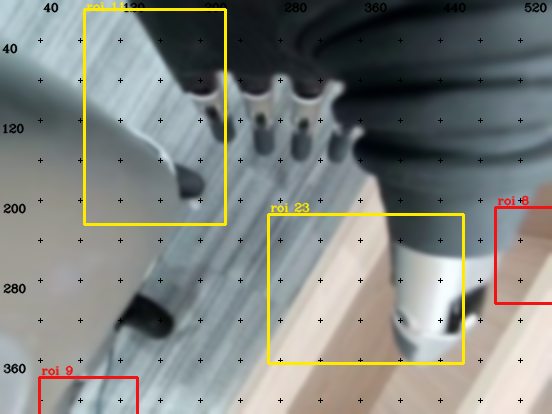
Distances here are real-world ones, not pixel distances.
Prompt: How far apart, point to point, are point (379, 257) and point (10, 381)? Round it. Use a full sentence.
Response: The real-world distance between point (379, 257) and point (10, 381) is approximately 0.66 m.

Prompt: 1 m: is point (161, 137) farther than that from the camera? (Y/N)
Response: N.

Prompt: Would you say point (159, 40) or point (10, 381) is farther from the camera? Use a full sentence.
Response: For point (159, 40) versus point (10, 381), the deeper object is point (10, 381).

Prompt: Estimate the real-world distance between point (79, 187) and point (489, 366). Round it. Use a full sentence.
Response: A straight line from point (79, 187) to point (489, 366) would be 0.41 m long.

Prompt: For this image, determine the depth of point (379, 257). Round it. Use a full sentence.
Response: The picture puts point (379, 257) at a depth of 0.67 m.

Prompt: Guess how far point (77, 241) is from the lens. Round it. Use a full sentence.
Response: The depth of point (77, 241) is 0.12 m.

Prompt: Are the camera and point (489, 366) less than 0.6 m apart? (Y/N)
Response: Y.

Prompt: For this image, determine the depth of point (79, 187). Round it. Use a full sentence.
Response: The estimated depth of point (79, 187) from the camera is 0.11 m.

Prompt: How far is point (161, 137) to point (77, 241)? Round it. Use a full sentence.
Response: The segment joining point (161, 137) and point (77, 241) has a length of 0.52 m.

